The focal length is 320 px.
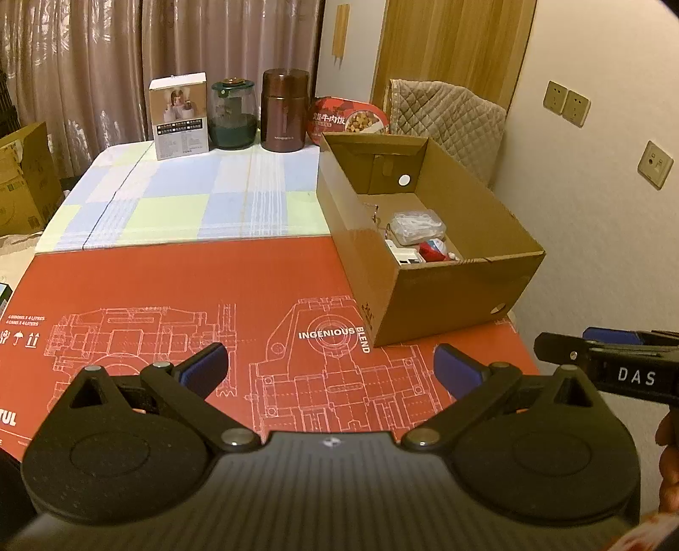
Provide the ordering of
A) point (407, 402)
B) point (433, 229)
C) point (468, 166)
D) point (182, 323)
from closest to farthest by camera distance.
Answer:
point (407, 402)
point (182, 323)
point (433, 229)
point (468, 166)

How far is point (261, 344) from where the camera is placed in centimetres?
35.2

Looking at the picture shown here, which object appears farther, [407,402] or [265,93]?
[265,93]

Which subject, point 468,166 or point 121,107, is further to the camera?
point 121,107

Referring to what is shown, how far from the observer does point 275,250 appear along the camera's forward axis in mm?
471

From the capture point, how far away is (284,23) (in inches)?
46.12

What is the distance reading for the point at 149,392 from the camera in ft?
0.26

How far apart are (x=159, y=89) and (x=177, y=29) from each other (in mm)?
932

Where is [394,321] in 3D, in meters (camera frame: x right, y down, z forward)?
(0.067, 0.055, 0.333)

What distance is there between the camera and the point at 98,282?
0.38m

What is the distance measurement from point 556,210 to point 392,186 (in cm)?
56.3

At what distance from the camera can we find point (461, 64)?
0.73 meters

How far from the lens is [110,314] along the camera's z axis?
1.131 ft

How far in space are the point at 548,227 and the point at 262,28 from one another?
142.6 centimetres

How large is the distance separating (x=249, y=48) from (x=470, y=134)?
3.587ft

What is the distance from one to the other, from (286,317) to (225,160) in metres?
0.45

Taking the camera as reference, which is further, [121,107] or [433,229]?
[121,107]

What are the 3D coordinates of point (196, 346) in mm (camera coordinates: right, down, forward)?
(-156, 87, 336)

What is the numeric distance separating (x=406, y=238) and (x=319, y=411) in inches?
12.03

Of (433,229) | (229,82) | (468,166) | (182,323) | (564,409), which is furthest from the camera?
(468,166)

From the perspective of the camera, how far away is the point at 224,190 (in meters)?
0.57

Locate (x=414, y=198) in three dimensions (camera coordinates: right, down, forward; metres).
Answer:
(0.166, -0.146, 0.615)

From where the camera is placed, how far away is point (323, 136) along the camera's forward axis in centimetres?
48.7
